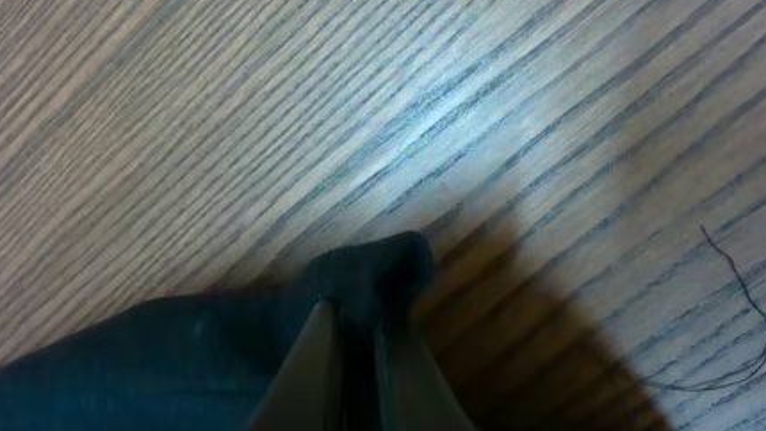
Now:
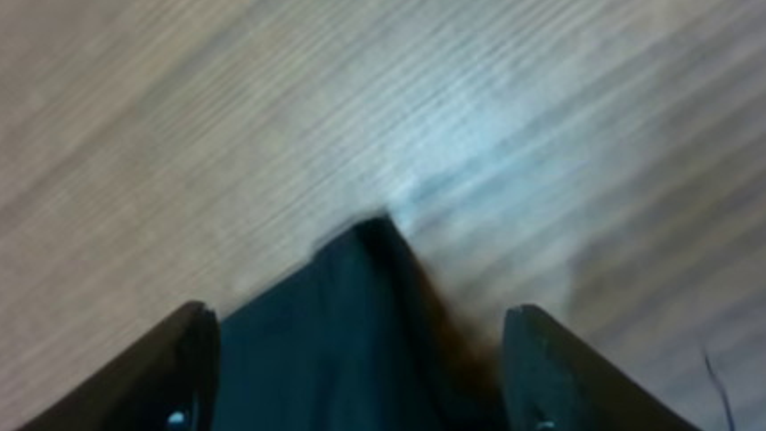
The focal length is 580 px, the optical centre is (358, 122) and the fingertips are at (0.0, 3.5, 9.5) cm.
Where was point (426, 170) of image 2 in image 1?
[426, 81]
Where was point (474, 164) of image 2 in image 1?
[475, 70]
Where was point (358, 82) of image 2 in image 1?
[348, 2]
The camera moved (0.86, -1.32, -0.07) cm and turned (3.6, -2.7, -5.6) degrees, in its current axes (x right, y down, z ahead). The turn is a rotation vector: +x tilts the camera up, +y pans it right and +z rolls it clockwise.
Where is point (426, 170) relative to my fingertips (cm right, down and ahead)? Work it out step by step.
Match in image 1: (426, 81)
Lens distortion: small
With the camera's turn undone = (426, 81) rotated by (-3.6, 2.7, 5.6) degrees = (456, 126)
Parallax in y = 126 - 170 = -44 px
Pixels from centre = 126 - 122 = 4 px
Depth = (focal length * move down - pixels from centre * move ahead) / parallax = (580 * (-1.32) - 4 * (-0.07)) / (-44) = (-765.6 - (-0.28)) / (-44) = -765.32 / (-44) = 17.4 cm
Right of the camera = (x - centre x) * depth / focal length = (426 - 358) * 17.4 / 580 = 2.0 cm
Down from the camera = (y - centre y) * depth / focal length = (170 - 122) * 17.4 / 580 = 1.4 cm
Offset = (right, down, depth) - fingertips = (2.0, 1.4, 17.4) - (0.0, 3.5, 9.5) = (2.0, -2.1, 7.9) cm
Between the fingers? no
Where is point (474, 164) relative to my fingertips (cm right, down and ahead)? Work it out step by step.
Match in image 1: (475, 70)
Lens distortion: small
With the camera's turn undone = (475, 70) rotated by (-3.6, 2.7, 5.6) degrees = (506, 119)
Parallax in y = 119 - 164 = -45 px
Pixels from centre = 119 - 122 = -3 px
Depth = (focal length * move down - pixels from centre * move ahead) / parallax = (580 * (-1.32) - (-3) * (-0.07)) / (-45) = (-765.6 - 0.21) / (-45) = -765.81 / (-45) = 17.0 cm
Right of the camera = (x - centre x) * depth / focal length = (474 - 358) * 17.0 / 580 = 3.4 cm
Down from the camera = (y - centre y) * depth / focal length = (164 - 122) * 17.0 / 580 = 1.2 cm
Offset = (right, down, depth) - fingertips = (3.4, 1.2, 17.0) - (0.0, 3.5, 9.5) = (3.4, -2.3, 7.5) cm
Between the fingers? no
